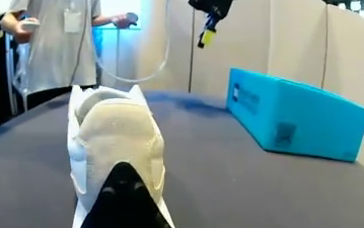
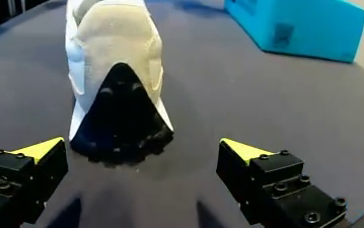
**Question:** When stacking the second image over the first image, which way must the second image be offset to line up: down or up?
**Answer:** down

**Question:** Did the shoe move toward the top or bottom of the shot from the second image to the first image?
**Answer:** bottom

